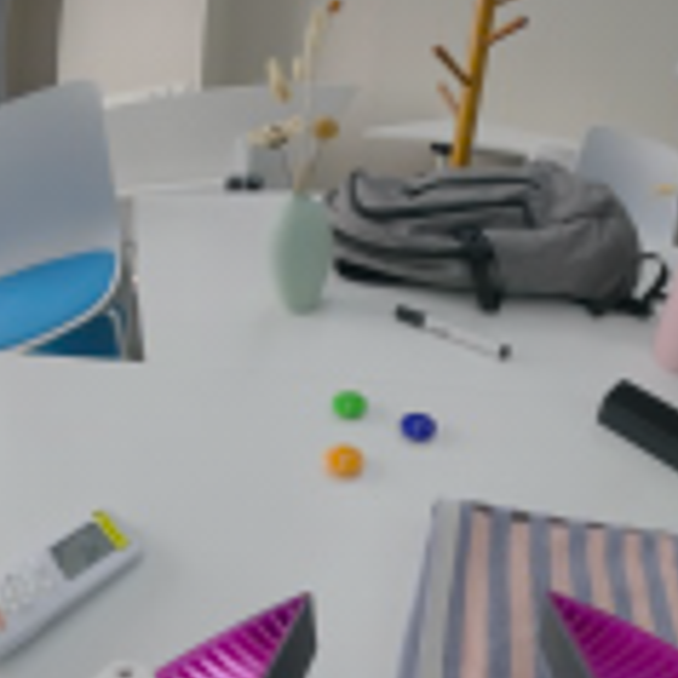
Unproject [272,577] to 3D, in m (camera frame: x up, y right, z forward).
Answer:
(-0.152, -0.048, 0.301)

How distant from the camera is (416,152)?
2.557 metres

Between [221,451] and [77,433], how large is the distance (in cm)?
14.9

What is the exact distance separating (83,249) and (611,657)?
1110 mm

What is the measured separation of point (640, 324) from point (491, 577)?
19.86 inches

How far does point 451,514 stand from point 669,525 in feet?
0.626

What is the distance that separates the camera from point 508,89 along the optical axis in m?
2.292

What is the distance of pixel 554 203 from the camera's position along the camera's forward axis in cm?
63.6

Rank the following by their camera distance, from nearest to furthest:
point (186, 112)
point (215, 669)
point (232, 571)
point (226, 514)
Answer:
point (215, 669) → point (232, 571) → point (226, 514) → point (186, 112)

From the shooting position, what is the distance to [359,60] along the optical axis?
2.351 metres

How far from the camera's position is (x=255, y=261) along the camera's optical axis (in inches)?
29.42

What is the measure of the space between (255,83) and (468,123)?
1.846m

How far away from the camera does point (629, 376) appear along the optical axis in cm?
51.5

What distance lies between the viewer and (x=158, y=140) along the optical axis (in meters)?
1.406

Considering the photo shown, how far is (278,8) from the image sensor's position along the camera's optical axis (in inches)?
88.40

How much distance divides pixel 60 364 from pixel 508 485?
0.488 m

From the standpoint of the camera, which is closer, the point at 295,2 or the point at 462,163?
the point at 462,163

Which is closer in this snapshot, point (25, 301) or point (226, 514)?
point (226, 514)

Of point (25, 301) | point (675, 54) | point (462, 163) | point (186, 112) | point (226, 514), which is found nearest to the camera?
point (226, 514)

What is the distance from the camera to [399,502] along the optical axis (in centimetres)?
36.0

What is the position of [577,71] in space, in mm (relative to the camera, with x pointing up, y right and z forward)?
(1459, 1145, 2146)

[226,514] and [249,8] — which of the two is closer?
[226,514]

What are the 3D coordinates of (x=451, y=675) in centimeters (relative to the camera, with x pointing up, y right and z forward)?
(-19.0, 5.7, 23.5)
